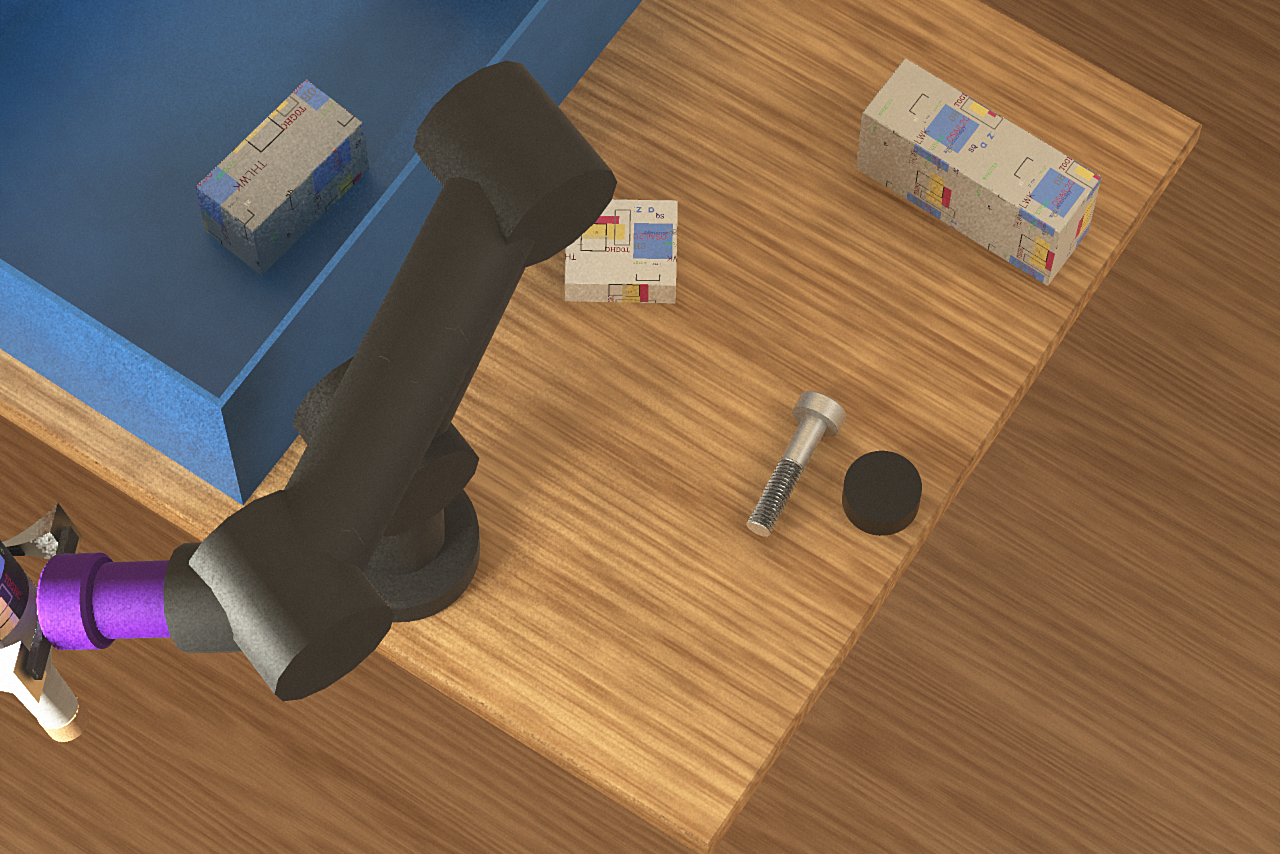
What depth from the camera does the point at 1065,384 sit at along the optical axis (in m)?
3.723

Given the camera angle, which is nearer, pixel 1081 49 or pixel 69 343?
pixel 69 343

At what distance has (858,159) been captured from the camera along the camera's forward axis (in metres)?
2.894

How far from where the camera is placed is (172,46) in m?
2.948

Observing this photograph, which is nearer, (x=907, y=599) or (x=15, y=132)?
(x=15, y=132)

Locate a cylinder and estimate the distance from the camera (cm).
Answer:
(881, 493), 276.8 cm

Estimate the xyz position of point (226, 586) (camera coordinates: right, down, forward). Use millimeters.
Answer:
(-252, 97, 2298)

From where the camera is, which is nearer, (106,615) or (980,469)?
(106,615)

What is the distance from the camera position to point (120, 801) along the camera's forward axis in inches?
139.35

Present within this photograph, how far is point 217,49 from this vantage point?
2947 millimetres

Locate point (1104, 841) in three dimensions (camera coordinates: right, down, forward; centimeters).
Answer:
(43.4, 38.7, 352.7)

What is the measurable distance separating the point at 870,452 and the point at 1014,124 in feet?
0.893

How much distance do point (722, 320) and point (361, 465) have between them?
0.601 m

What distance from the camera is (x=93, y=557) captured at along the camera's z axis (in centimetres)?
235.6

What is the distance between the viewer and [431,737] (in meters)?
3.567

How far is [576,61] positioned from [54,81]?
407 millimetres

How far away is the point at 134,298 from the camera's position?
9.372 ft

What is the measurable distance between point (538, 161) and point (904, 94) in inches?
22.45
